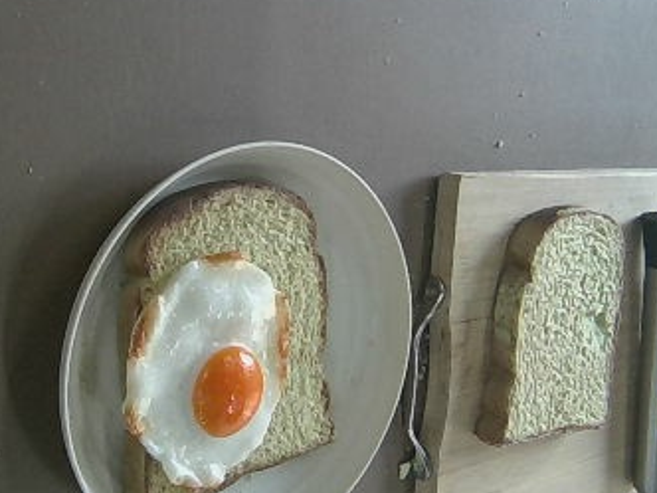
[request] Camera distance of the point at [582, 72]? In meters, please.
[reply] around 0.610 meters
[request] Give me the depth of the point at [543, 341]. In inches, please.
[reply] around 22.3 inches
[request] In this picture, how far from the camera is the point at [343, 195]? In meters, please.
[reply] around 0.449 meters
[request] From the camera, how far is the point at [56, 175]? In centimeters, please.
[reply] around 36.5 centimeters
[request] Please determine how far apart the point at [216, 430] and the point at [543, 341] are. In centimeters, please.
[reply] around 24.4 centimeters
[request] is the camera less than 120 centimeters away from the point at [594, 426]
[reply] yep
